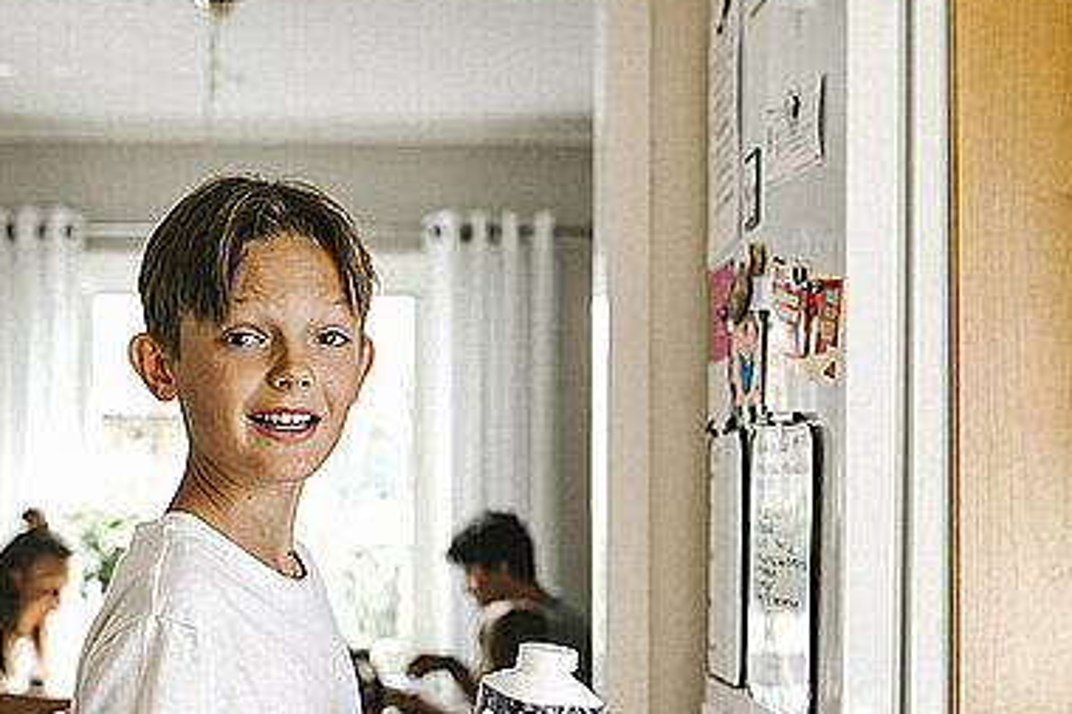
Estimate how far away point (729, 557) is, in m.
2.287
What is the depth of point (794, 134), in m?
1.915
